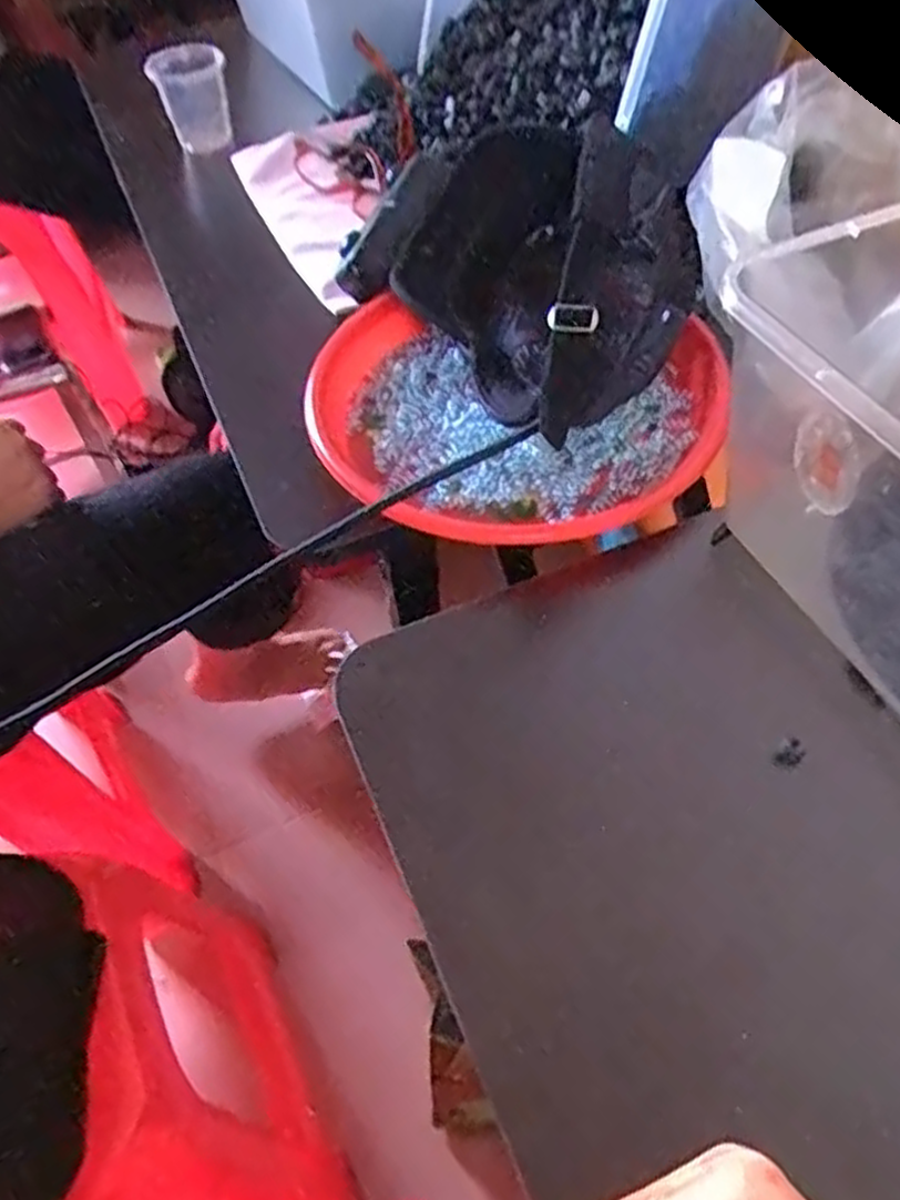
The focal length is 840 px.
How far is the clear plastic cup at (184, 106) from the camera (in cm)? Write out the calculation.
Endpoints: (190, 42), (190, 155)
True size ≈ 10.5 cm
Size in the image = 155 − 42 = 113 px
Distance from the camera = focal length × true size / size in the image = 840 × 10.5 / 113 = 78.1 cm
